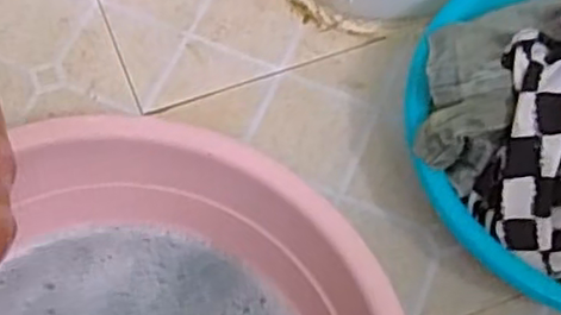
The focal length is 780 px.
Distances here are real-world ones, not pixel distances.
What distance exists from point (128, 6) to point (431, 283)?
0.43m

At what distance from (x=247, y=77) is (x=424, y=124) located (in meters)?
0.23

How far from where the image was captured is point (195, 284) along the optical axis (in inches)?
25.26

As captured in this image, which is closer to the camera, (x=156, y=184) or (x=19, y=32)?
(x=156, y=184)

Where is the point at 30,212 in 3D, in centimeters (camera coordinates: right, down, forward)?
(-20.1, 4.4, 61.6)

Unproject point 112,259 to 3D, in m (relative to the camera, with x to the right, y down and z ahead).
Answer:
(-0.140, 0.085, 0.639)

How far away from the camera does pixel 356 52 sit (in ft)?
2.75

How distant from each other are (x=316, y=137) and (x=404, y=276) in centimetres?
16.6

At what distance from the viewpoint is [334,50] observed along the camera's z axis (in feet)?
2.75

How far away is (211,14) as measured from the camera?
84.6 cm

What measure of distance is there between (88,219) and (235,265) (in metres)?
0.13

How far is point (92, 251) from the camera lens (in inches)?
25.19

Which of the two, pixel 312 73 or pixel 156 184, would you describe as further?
pixel 312 73

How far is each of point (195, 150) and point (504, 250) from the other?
260 mm

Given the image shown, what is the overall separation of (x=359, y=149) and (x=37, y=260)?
1.091 feet

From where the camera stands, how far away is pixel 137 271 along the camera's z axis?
2.094 ft

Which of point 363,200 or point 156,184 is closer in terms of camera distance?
point 156,184

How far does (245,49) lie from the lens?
0.83 m

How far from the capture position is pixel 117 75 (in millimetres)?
805

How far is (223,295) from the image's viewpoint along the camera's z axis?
2.100 feet

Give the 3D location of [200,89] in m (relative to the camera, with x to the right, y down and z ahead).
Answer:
(-0.083, -0.070, 0.810)
